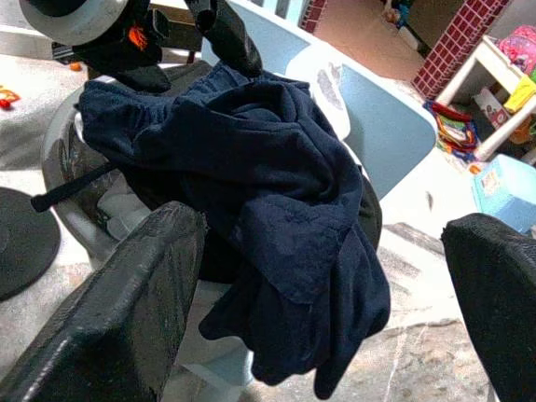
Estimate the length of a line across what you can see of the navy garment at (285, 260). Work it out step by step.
Real span: about 21.6 cm
Edge pixels: (185, 93), (348, 363)
Span in pixels = sqrt((348 - 185)^2 + (363 - 93)^2) = 315 px
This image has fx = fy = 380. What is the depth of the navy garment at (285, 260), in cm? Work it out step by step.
Distance = focal length * real span / span in pixels = 380 * 21.6 / 315 = 26.1 cm
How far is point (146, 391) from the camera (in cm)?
7.2
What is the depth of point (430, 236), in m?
1.362
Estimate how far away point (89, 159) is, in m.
0.350
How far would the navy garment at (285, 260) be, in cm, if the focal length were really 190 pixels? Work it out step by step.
Distance = focal length * real span / span in pixels = 190 * 21.6 / 315 = 13.0 cm
